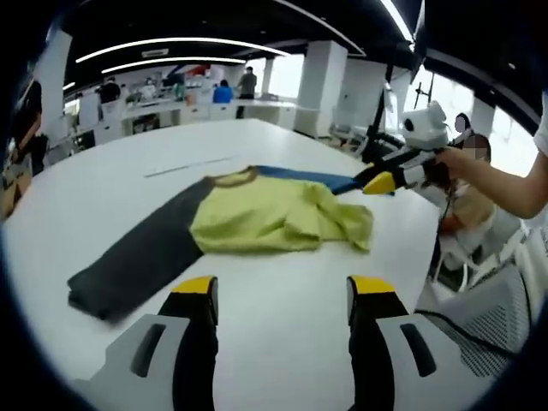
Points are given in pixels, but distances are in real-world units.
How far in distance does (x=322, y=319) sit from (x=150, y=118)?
5097 mm

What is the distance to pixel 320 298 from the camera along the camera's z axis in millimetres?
200

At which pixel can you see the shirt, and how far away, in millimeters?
[257, 214], 294 millimeters

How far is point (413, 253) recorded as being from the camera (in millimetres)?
279

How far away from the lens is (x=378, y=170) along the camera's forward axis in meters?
0.271

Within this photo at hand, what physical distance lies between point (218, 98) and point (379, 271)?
2717mm

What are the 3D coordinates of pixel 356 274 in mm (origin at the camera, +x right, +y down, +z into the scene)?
(109, 105, 235)

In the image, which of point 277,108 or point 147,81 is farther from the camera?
point 147,81

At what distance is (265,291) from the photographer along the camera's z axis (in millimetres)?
200

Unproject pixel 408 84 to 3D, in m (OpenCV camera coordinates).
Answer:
(3.084, -2.880, 2.916)

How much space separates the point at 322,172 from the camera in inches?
20.75

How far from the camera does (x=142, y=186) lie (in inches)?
13.20

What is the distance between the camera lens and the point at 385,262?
0.258 meters

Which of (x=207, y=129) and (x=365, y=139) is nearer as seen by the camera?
(x=207, y=129)

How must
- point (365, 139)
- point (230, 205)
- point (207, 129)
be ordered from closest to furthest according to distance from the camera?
point (230, 205) → point (207, 129) → point (365, 139)

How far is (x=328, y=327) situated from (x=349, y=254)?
129mm

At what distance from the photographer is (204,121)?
6.684ft

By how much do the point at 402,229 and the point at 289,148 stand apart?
491 millimetres
